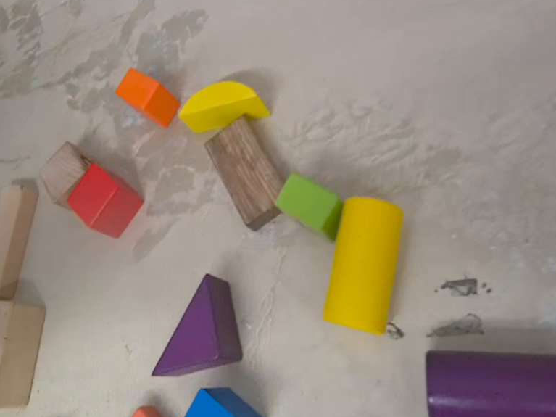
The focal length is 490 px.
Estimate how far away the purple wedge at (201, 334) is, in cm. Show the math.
Real span ~ 3.8 cm
Edges: (179, 322), (241, 356)
Span in the image = sqrt((241 - 179)**2 + (356 - 322)**2) = 71 px
Distance from the camera = focal length * real span / span in the image = 490 * 3.8 / 71 = 26.2 cm
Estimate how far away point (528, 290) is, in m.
0.226
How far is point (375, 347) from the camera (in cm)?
24.5
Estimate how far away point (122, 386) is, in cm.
29.7
